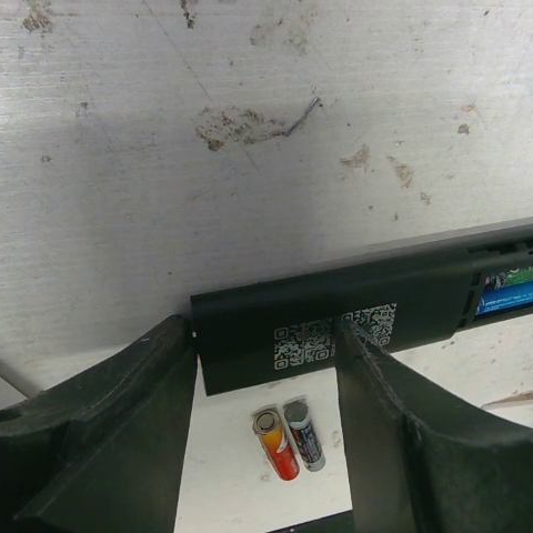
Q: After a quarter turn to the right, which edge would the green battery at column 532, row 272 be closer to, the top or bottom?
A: bottom
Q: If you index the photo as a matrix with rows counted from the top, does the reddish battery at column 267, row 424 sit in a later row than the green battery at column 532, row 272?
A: yes
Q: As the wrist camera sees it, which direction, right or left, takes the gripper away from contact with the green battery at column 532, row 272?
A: left
